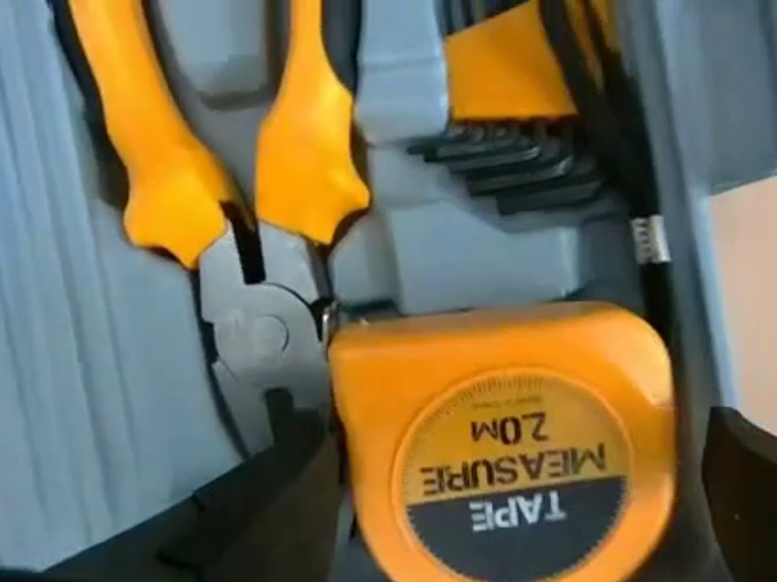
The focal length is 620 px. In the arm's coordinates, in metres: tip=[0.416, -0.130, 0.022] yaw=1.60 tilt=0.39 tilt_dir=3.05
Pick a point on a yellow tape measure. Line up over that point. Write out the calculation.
Yellow tape measure: pixel (508, 462)
Going straight down, the gripper lands at: (532, 444)
Gap right in the picture ~ -0.005 m
Gap up in the picture ~ -0.002 m
Picture right, in the arm's axes = (cos(yaw), sin(yaw)) = (cos(1.60), sin(1.60)) = (-0.029, 1.000)
Picture up, in the arm's axes = (-sin(yaw), cos(yaw)) = (-1.000, -0.029)
Move = gap right * picture right + gap up * picture up = -0.005 * (-0.029, 1.000) + (-0.002) * (-1.000, -0.029) = (0.002, -0.005) m
Target = tip + move = (0.416, -0.130) + (0.002, -0.005) = (0.418, -0.135) m
Length of the move = sqrt(0.002**2 + (-0.005)**2) = 0.005 m
Lined up before the move (within 0.02 m)? 0.005 < 0.02, so yes
